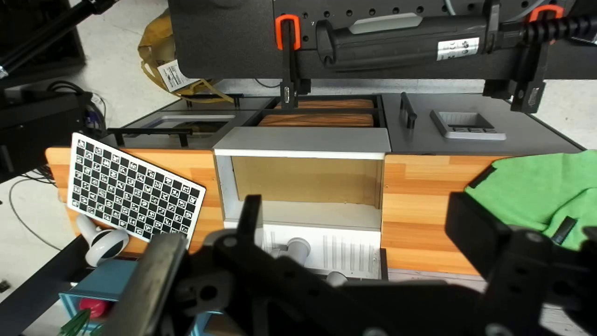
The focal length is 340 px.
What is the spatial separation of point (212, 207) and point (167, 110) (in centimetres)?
57.2

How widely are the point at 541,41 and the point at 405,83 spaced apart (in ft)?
2.475

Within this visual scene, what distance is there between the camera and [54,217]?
1.775 m

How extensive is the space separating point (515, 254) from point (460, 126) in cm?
74.8

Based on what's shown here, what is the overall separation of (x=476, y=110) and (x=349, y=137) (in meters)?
0.378

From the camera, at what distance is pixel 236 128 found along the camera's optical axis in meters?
0.859

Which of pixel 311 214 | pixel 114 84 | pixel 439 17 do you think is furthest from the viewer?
pixel 114 84

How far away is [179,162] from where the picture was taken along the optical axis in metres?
0.740

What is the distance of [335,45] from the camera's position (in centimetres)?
40.6

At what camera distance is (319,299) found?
8.1cm

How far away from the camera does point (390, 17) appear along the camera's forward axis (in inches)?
16.23

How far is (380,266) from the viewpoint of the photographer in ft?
2.291

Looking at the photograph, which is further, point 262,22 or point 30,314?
point 30,314

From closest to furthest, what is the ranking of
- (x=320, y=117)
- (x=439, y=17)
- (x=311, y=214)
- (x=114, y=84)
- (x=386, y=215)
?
1. (x=439, y=17)
2. (x=386, y=215)
3. (x=311, y=214)
4. (x=320, y=117)
5. (x=114, y=84)

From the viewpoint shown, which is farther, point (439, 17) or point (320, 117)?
point (320, 117)

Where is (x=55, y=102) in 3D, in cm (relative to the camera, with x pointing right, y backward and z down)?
(-97.0, -136.6, -26.5)

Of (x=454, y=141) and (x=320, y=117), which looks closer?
(x=454, y=141)

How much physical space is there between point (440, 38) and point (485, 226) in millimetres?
322

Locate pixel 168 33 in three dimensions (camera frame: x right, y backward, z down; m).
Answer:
(-0.383, -1.002, -0.397)

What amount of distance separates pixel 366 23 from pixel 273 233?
1.624 ft

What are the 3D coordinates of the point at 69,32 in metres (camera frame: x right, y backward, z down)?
(-0.934, -1.395, -0.556)

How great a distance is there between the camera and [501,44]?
0.386 meters

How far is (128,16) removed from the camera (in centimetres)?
134.3
